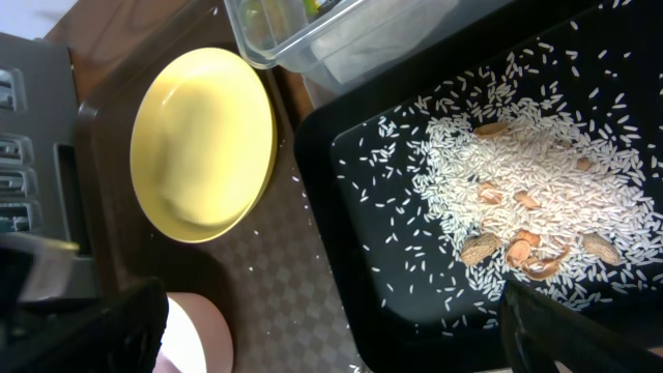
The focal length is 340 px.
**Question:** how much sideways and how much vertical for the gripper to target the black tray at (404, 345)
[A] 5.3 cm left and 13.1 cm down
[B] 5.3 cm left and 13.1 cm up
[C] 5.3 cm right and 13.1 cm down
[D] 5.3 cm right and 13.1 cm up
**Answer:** [C]

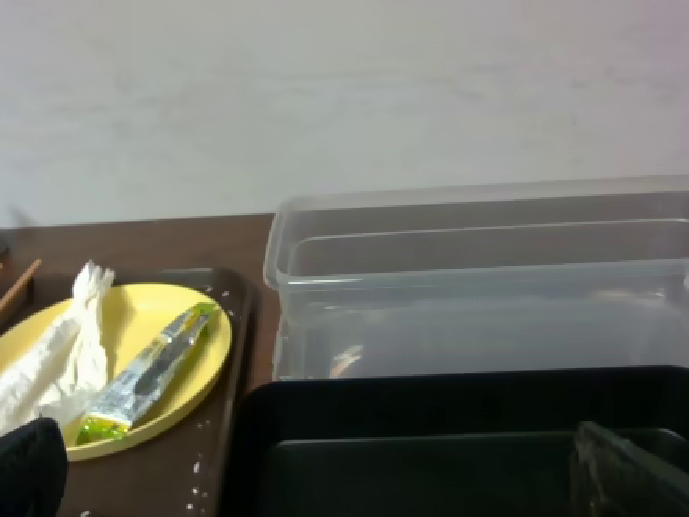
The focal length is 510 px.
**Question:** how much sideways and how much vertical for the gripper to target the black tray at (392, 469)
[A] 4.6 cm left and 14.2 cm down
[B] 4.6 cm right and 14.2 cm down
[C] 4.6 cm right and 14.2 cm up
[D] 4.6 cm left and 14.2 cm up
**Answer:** [B]

